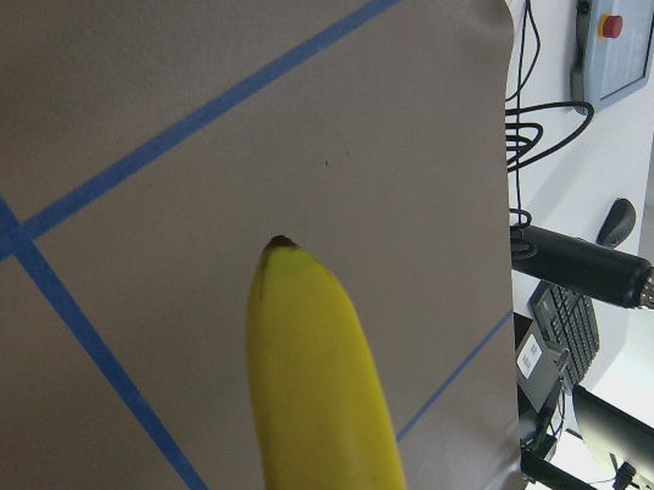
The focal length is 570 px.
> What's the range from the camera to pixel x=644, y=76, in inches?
approximately 37.3 in
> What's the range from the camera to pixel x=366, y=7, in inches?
approximately 14.4 in
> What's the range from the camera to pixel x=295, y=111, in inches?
approximately 13.8 in
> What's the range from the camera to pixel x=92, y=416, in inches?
approximately 12.2 in
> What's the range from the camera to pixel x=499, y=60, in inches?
approximately 19.2 in
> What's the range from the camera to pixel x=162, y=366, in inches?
approximately 13.2 in
